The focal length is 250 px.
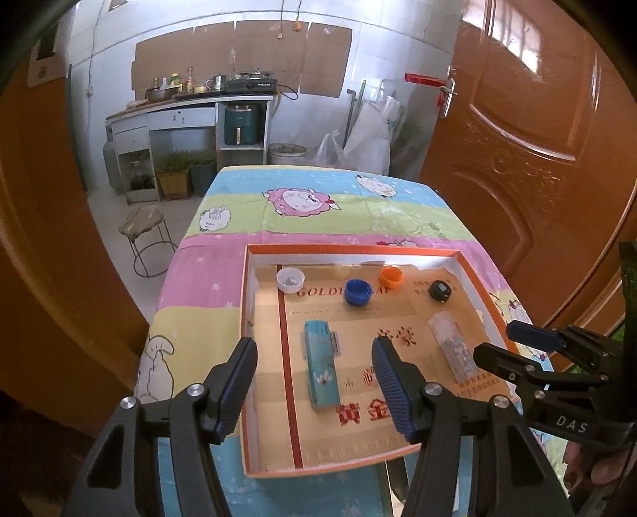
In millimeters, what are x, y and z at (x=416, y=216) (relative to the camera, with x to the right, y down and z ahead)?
(197, -120, 442)

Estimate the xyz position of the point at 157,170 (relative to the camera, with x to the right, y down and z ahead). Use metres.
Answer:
(-1.161, -0.782, 1.378)

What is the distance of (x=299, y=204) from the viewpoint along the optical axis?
0.407 m

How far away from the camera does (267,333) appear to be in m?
0.225

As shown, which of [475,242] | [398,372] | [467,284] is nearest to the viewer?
[398,372]

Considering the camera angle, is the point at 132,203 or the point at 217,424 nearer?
the point at 217,424

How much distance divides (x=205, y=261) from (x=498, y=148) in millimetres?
846

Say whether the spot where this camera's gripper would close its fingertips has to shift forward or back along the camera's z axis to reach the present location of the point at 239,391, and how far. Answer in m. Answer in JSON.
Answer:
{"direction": "back", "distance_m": 0.045}

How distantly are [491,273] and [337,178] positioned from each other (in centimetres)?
37.2

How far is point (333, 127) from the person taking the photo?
1.697 meters

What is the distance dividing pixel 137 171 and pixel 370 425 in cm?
207.3

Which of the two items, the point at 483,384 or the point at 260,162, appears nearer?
the point at 483,384

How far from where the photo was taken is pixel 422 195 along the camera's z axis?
53.1 centimetres

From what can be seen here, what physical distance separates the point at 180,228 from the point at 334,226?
1321mm

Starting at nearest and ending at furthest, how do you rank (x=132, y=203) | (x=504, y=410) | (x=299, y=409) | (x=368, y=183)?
1. (x=504, y=410)
2. (x=299, y=409)
3. (x=368, y=183)
4. (x=132, y=203)

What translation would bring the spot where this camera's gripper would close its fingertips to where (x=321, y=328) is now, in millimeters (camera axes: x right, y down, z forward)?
(5, 12, 91)

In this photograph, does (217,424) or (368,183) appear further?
(368,183)

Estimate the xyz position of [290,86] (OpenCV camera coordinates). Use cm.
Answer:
(-20.0, -147.5, 145.3)

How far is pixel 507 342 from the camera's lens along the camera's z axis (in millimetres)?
225

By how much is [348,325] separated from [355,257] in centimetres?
9.4

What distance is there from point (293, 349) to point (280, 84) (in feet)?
6.419

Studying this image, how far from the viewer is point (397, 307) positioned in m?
0.268

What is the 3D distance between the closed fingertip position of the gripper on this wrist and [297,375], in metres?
0.089

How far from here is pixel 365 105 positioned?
1.285m

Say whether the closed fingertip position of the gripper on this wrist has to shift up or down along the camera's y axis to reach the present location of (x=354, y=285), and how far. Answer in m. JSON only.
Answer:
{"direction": "up", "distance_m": 0.027}

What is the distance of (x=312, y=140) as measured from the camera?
5.769 ft

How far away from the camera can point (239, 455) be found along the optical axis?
146 millimetres
